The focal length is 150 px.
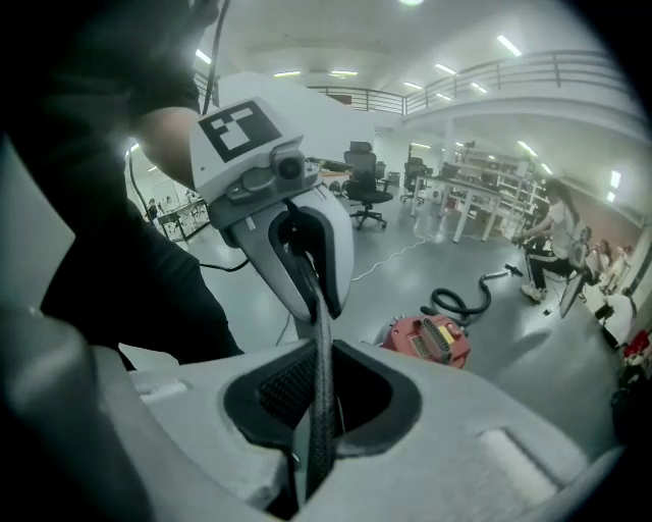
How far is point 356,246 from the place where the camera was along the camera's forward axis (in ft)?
5.556

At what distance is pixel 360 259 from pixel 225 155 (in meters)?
1.441

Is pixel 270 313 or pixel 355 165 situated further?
pixel 355 165

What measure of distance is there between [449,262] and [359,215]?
140.0 centimetres

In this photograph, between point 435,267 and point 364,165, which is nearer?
point 435,267

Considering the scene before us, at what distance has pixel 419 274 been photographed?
49.49 inches

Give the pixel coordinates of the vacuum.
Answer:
(433, 343)

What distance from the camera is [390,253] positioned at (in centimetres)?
155.7

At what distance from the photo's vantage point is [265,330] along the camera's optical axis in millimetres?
890

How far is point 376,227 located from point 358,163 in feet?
3.292

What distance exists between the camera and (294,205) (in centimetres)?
13.1

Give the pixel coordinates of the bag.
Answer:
(323, 382)

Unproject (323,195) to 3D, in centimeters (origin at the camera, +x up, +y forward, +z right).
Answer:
(6.3, 14.2, -0.4)

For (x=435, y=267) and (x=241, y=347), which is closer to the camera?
(x=241, y=347)

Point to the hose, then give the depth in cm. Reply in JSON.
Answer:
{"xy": [459, 301], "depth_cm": 95.4}

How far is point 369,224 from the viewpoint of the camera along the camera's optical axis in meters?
2.239

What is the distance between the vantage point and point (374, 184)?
216.7 centimetres

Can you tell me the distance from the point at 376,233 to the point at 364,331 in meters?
1.431

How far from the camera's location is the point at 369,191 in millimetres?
2099

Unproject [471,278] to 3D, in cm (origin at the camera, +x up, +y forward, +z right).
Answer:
(-17.5, 117.5, 140.0)
